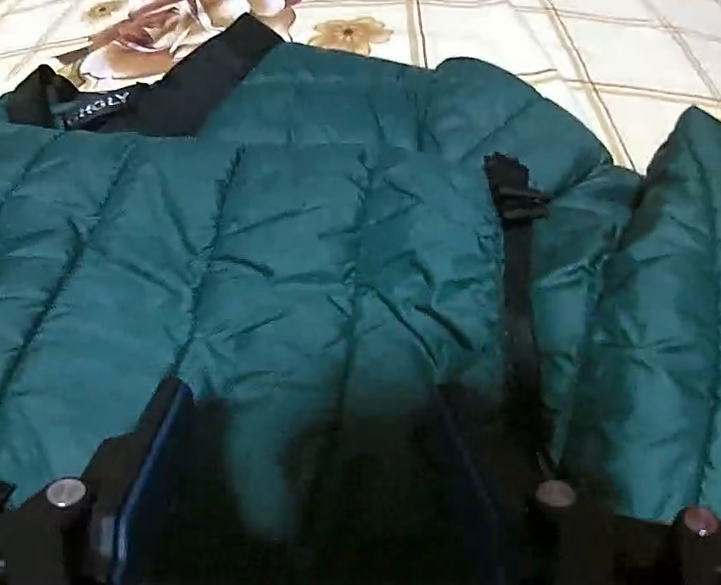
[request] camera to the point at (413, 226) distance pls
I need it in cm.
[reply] approximately 15.4 centimetres
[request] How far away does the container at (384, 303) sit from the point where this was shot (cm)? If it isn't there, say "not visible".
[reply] not visible
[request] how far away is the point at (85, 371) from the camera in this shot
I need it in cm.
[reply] approximately 13.7 centimetres
